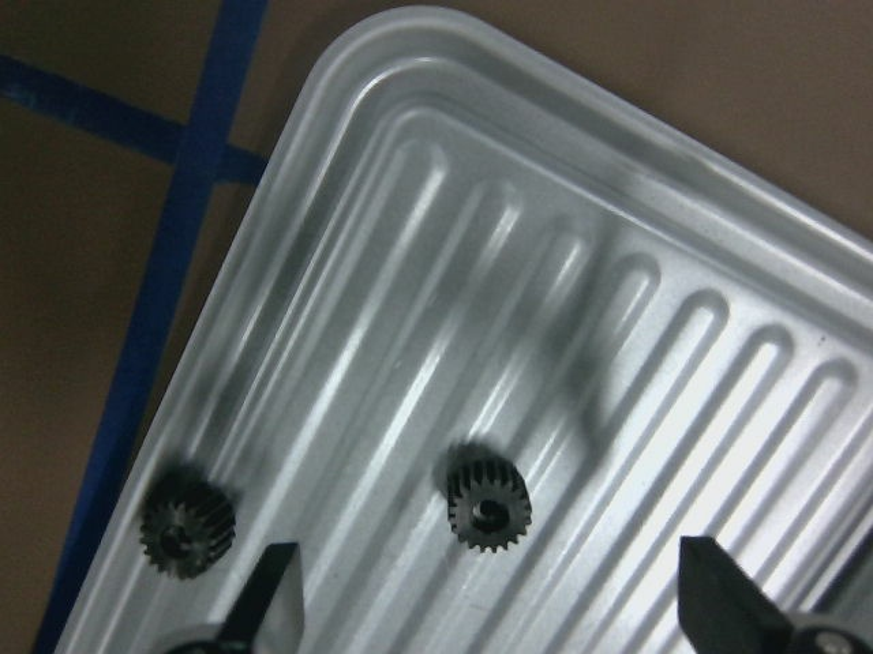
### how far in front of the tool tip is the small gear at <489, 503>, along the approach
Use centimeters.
0.5 centimeters

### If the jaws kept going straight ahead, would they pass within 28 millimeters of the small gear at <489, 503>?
yes

